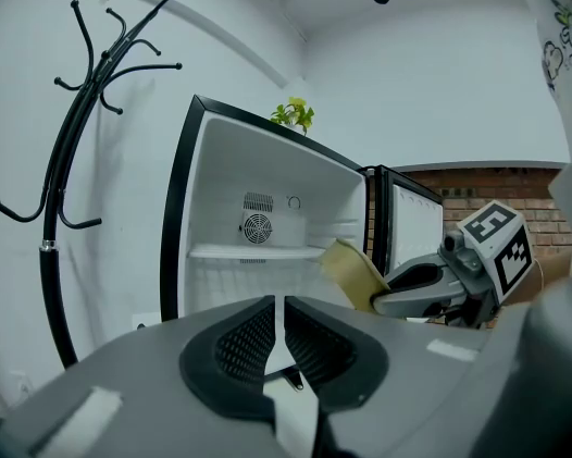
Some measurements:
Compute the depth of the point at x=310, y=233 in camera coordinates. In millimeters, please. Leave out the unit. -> 520
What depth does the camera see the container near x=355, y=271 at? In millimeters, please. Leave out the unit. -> 183
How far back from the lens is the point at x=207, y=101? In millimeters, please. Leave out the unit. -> 175
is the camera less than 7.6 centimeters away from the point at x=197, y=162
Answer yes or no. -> no
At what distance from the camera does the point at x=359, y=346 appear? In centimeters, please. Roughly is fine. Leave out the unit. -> 5
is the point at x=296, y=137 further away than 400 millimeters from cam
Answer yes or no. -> no
